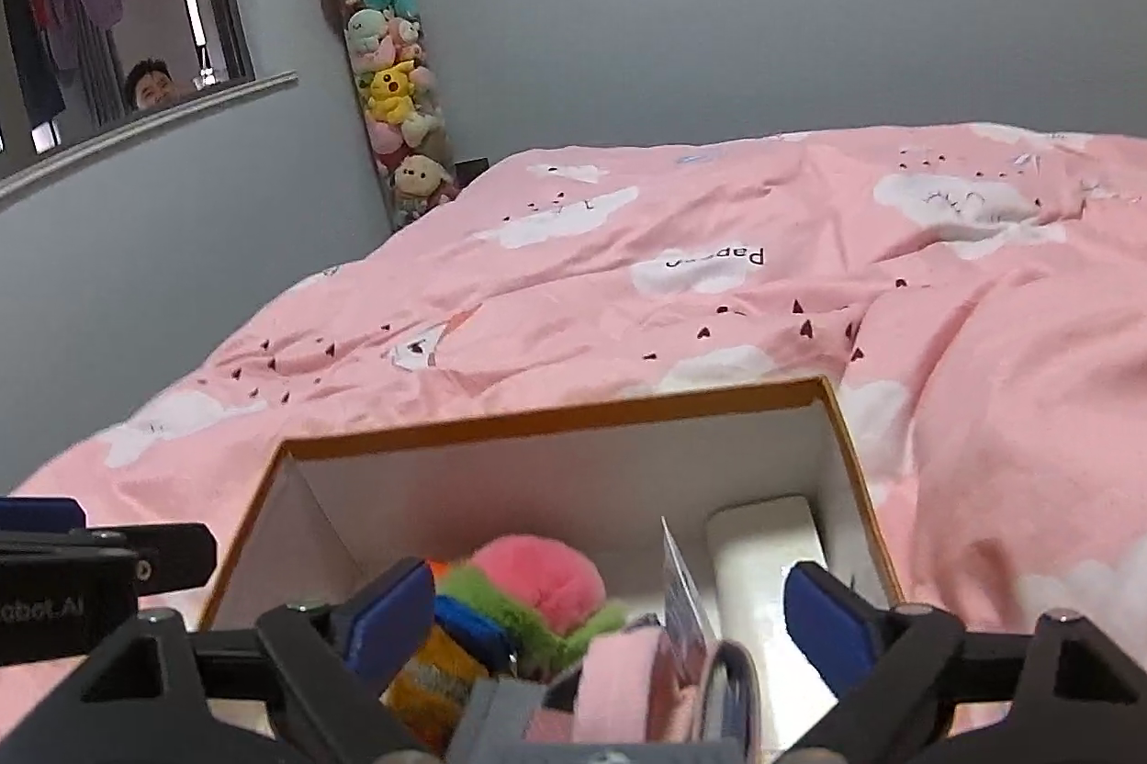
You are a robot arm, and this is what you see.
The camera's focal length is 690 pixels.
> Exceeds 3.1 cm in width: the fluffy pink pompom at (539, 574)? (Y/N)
Y
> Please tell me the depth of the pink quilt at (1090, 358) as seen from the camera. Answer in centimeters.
32.1 cm
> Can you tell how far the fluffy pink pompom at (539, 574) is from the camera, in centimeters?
33.4 cm
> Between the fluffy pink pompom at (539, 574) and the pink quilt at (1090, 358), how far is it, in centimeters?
32.6 cm
